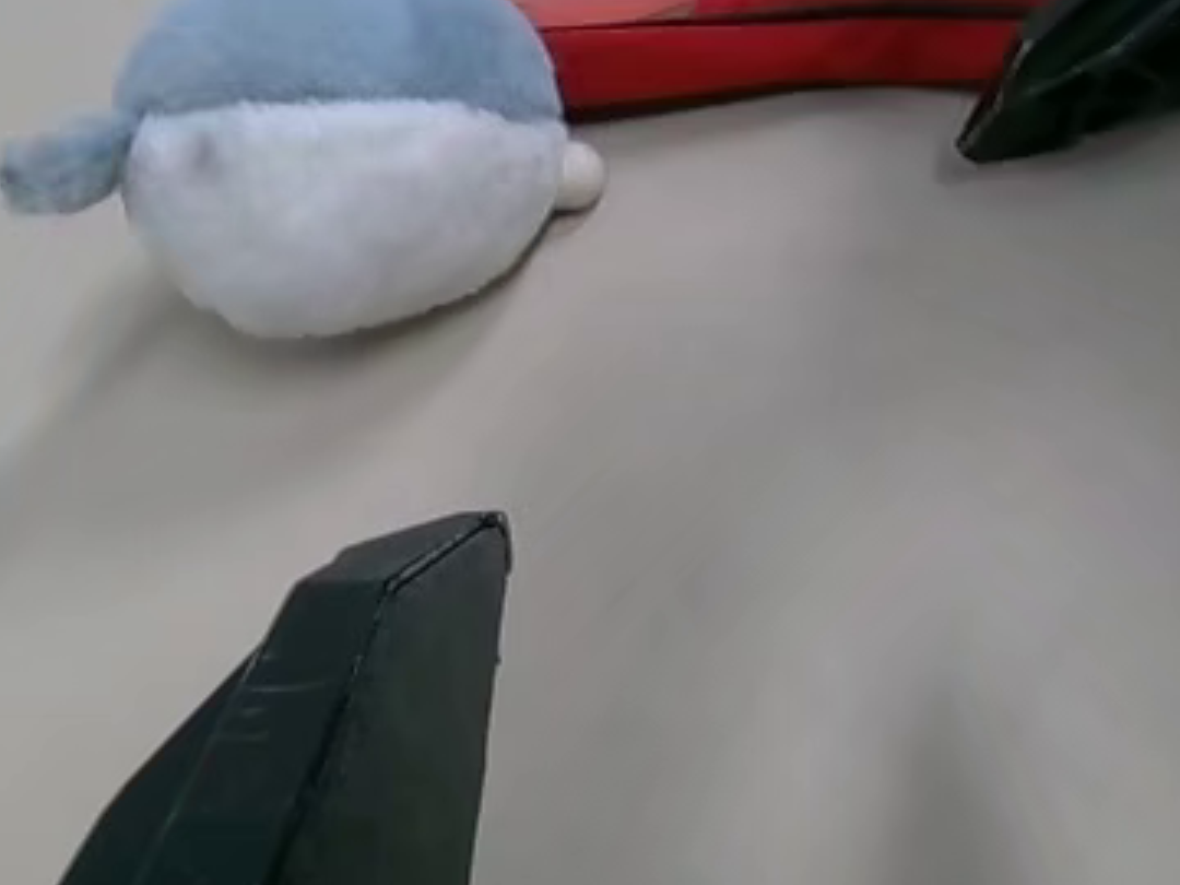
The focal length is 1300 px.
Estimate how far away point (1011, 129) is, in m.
0.223
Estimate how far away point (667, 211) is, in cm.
24.2
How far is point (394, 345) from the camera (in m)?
0.233
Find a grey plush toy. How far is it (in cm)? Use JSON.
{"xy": [335, 149], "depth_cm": 20.3}
